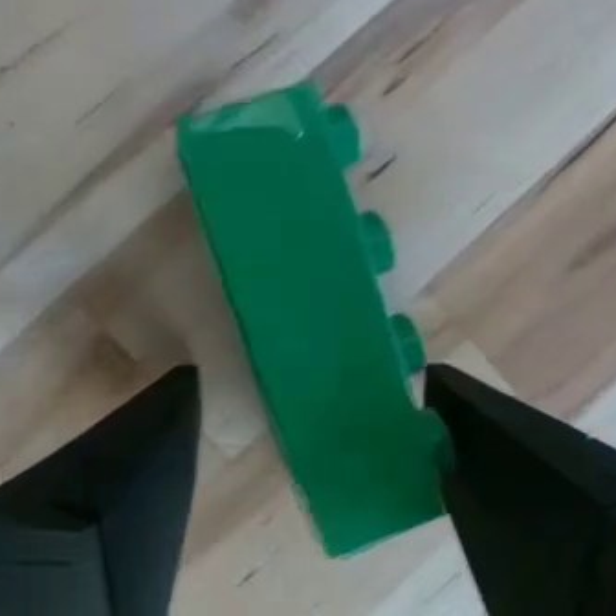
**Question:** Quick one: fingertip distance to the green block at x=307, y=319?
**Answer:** The green block at x=307, y=319 is located 29 mm from the end effector's fingertips.

